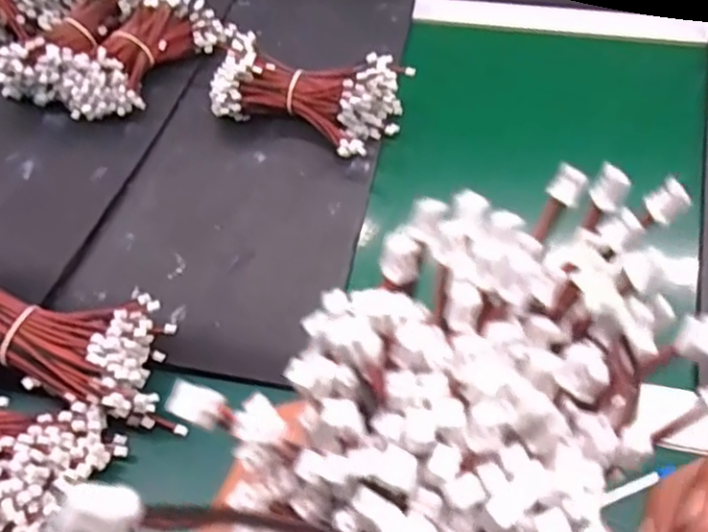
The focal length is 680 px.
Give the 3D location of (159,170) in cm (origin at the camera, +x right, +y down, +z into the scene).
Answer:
(-16.2, -8.0, 56.6)

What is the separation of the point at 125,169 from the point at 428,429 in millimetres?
504

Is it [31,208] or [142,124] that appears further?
[142,124]

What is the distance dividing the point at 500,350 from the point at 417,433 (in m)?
0.021

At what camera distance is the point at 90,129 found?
0.595m

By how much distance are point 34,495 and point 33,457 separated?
2.1 centimetres

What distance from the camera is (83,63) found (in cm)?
57.7

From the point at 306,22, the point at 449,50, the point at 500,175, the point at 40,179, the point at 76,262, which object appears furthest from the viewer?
the point at 500,175

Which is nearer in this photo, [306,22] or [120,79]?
[120,79]

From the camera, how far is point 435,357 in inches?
4.73

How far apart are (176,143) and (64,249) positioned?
0.143m

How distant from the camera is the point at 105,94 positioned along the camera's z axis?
1.905ft

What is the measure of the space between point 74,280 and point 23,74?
0.210m

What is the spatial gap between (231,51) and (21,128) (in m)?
0.193

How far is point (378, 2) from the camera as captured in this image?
716 millimetres

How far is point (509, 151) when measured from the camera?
1.006 meters

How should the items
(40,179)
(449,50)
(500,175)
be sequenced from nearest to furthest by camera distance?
1. (40,179)
2. (449,50)
3. (500,175)

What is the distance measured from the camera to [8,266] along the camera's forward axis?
48.0cm

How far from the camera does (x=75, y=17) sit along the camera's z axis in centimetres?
62.5

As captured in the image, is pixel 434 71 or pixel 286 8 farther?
pixel 434 71

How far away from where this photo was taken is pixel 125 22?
2.086ft

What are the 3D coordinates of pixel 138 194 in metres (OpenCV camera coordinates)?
(-0.173, -0.057, 0.545)

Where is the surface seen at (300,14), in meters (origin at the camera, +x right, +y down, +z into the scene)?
(-0.056, -0.264, 0.714)
